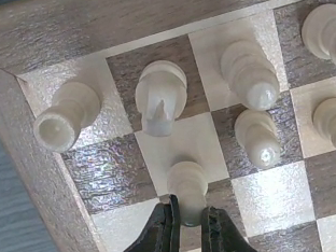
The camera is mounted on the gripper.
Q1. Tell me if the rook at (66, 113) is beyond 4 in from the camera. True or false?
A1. True.

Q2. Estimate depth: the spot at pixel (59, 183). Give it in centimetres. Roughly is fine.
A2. 17 cm.

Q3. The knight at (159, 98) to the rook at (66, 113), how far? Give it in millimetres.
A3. 32 mm.

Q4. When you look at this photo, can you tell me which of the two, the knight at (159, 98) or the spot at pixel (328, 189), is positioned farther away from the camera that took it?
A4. The spot at pixel (328, 189).

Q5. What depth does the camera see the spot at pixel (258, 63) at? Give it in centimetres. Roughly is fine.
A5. 12 cm.

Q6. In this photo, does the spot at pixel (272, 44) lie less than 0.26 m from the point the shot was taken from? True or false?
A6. True.

